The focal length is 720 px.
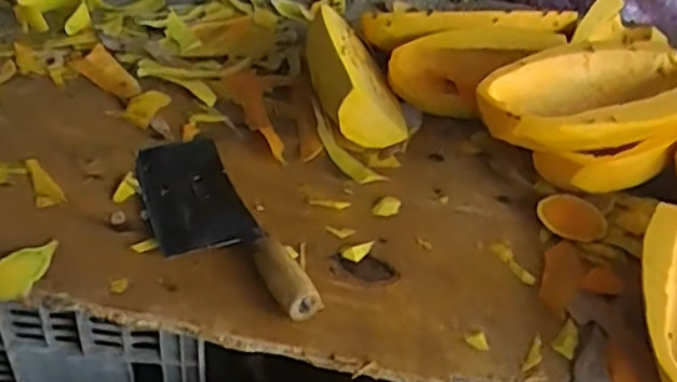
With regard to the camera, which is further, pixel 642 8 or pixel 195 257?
pixel 642 8

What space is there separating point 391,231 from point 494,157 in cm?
15.9

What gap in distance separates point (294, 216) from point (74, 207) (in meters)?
0.187

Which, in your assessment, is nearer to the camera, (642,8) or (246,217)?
(246,217)

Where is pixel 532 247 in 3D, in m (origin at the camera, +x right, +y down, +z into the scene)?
(0.172, 0.050, 0.638)

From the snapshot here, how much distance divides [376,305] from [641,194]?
11.65 inches

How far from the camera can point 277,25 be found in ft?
2.842

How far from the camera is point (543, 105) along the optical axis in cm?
68.9

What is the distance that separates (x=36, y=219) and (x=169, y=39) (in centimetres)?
26.8

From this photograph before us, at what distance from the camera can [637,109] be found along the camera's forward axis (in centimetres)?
62.0

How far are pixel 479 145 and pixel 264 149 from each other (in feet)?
0.727

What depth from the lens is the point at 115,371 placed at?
2.218ft

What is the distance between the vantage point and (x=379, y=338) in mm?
551

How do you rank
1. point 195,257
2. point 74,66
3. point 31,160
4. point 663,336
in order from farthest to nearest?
1. point 74,66
2. point 31,160
3. point 195,257
4. point 663,336

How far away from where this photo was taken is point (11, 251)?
57.5 centimetres

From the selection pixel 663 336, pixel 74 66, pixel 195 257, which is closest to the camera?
pixel 663 336

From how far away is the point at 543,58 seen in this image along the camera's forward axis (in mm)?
686

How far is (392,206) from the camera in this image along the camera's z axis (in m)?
0.664

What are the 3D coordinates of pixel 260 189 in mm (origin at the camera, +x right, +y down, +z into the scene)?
(-69, -2, 647)

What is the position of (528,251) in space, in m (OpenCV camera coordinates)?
(0.168, 0.053, 0.635)

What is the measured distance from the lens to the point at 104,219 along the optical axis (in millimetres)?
614

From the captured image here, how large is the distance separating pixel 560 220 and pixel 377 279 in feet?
0.614

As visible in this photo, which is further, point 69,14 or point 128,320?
point 69,14
